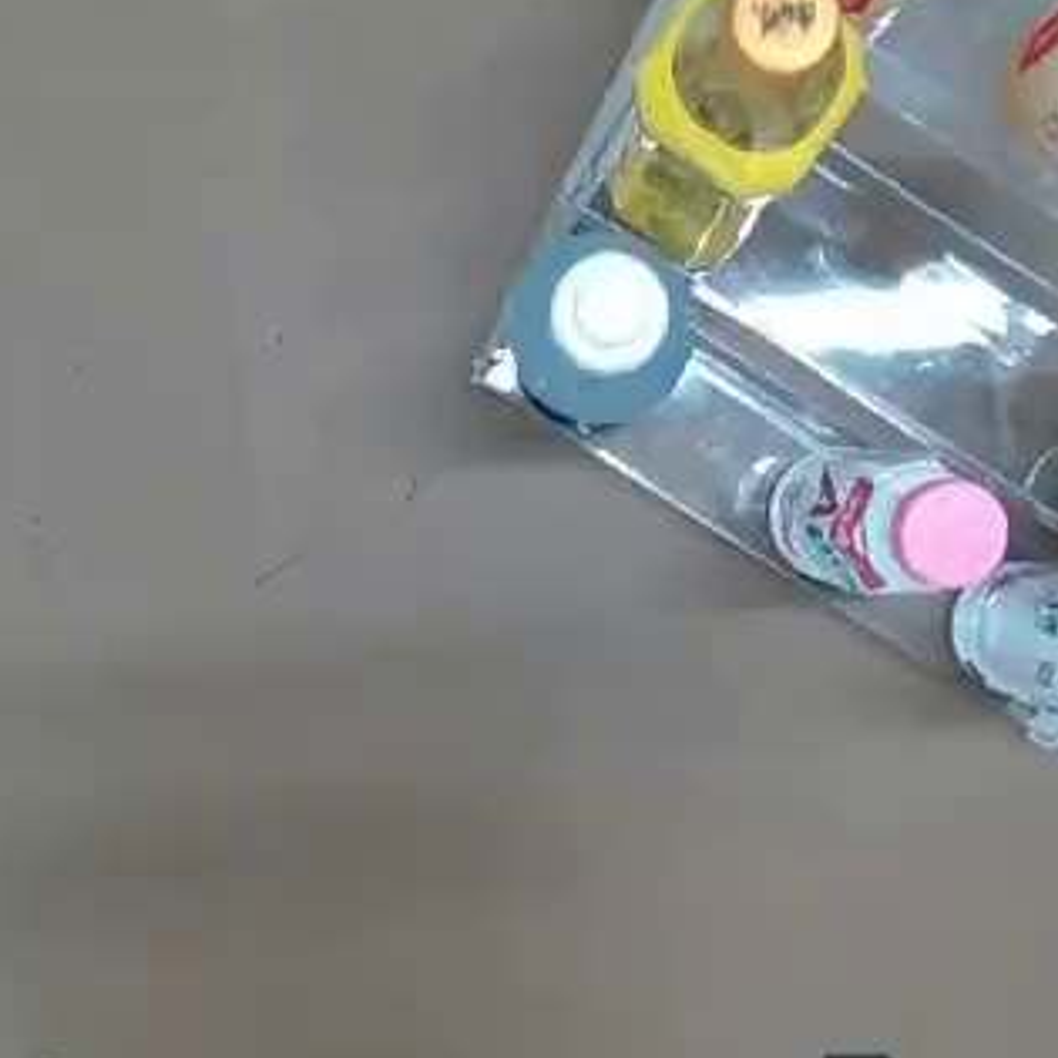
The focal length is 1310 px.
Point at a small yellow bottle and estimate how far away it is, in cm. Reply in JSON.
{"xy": [750, 78], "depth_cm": 35.0}
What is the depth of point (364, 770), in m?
0.677
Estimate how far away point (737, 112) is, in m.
0.371
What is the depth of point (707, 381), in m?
0.643
